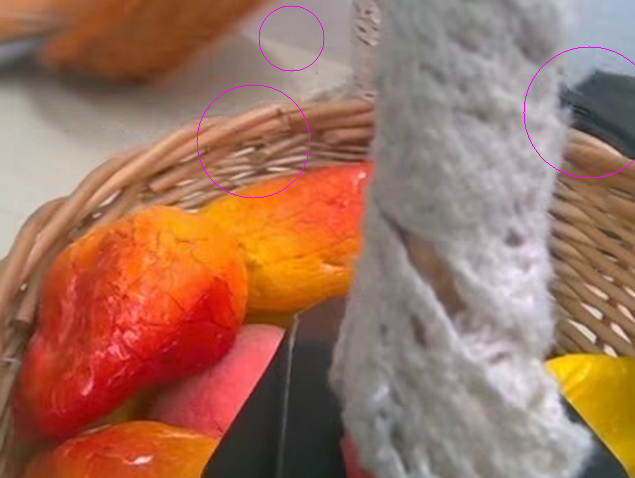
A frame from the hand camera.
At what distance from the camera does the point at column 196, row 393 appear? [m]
0.172 m
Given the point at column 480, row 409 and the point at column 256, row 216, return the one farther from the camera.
the point at column 256, row 216
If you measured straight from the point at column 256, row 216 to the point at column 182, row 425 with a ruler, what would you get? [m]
0.068 m
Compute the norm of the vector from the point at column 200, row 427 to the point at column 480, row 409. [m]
0.123 m
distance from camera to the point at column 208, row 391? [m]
0.172 m
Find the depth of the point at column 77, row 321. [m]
0.164 m
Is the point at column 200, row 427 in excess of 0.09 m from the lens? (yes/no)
yes
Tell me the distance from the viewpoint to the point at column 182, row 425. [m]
0.164 m
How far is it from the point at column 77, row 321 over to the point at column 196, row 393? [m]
0.034 m
